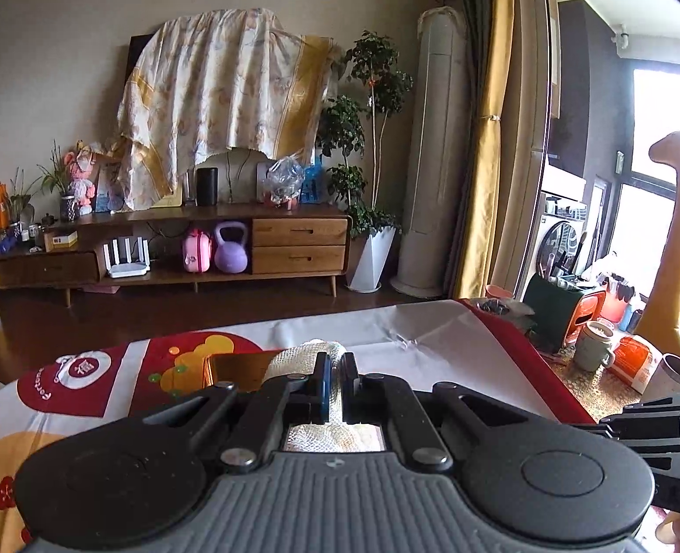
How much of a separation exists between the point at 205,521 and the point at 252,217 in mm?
1594

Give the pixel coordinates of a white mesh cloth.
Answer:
(302, 355)

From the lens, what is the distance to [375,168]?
5.843 ft

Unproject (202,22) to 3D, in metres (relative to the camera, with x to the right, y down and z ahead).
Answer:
(-0.725, -1.366, 1.247)

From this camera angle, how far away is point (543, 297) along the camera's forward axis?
0.596m

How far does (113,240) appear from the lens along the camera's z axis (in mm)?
1444

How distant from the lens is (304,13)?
1428mm

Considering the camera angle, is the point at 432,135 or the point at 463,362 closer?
the point at 463,362

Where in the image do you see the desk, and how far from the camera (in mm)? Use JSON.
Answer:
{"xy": [446, 336], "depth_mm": 580}

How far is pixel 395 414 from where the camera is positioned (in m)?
0.075

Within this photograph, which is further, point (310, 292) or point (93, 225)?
point (310, 292)

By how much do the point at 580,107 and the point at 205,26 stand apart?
102.26 inches

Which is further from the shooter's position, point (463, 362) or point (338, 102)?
point (338, 102)

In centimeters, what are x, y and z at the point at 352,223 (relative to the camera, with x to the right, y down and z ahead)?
(6.6, -28.1, 172.9)

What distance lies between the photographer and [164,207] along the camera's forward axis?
5.164ft

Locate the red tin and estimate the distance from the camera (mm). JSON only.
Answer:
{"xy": [232, 362], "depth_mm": 421}

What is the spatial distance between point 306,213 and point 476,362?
1.323 m

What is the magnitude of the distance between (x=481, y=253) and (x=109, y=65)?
2367mm

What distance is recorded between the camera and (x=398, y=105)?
64.24 inches

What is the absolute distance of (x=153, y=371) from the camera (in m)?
0.434
